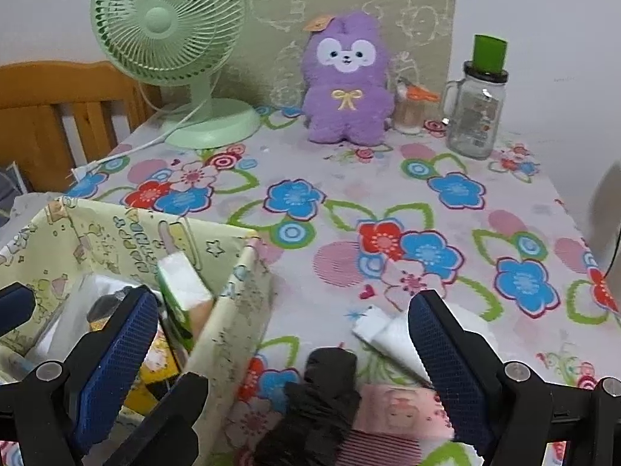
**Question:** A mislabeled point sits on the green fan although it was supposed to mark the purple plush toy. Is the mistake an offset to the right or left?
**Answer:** left

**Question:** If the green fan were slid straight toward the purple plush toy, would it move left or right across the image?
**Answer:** right

